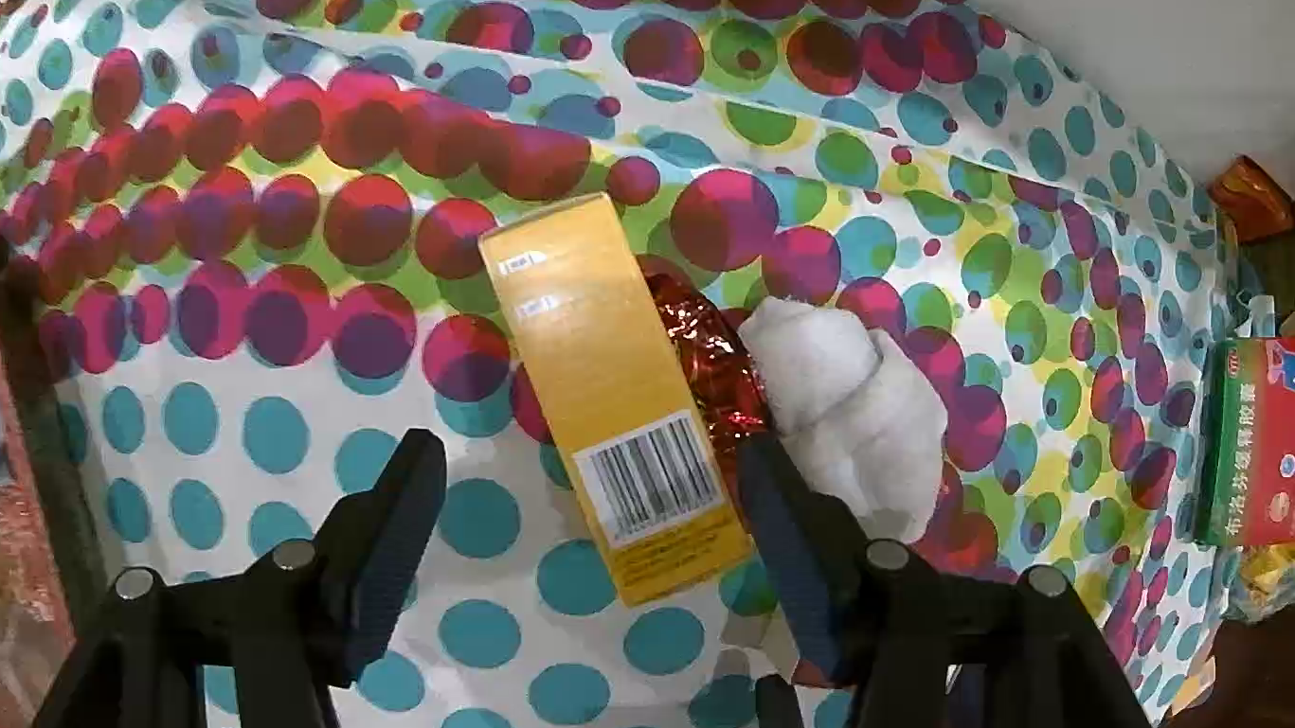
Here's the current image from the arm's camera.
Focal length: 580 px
Teleop here, how wide is the yellow box at (591, 340) so I can set the jaws (m)? Format: JSON
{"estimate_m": 0.029}
Tell me which of the yellow box at (591, 340) and the polka-dot cloth at (244, 109) sits nearer to the lens. Format: JSON
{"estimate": "yellow box"}
